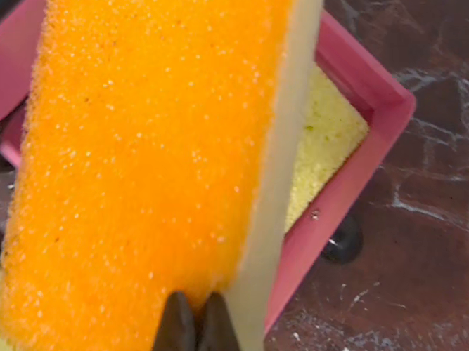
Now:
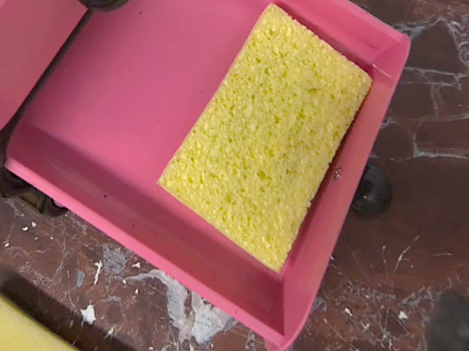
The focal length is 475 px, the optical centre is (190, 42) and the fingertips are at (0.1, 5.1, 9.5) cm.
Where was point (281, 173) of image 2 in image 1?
[260, 202]
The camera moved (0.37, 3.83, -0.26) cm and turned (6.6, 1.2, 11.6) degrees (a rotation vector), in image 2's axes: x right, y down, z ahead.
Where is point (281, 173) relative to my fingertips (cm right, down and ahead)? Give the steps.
In image 1: (260, 202)
Lens distortion: small
Corrected for the turn = (260, 202) rotated by (-6.6, -1.2, -11.6) degrees = (291, 247)
Shift in y = 247 - 173 = 74 px
Pixels from centre = 247 - 42 = 205 px
Depth = (focal length · move down - pixels from centre · move ahead) / shift = (475 · 3.83 - 205 · (-0.26)) / 74 = (1819.25 - (-53.3)) / 74 = 1872.55 / 74 = 25.3 cm
Right of the camera ≈ 4.9 cm
Down from the camera ≈ 6.5 cm
From the fingertips = (right, down, depth) - fingertips = (4.9, 6.5, 25.3) - (0.1, 5.1, 9.5) = (4.8, 1.4, 15.8) cm
Between the fingers? no
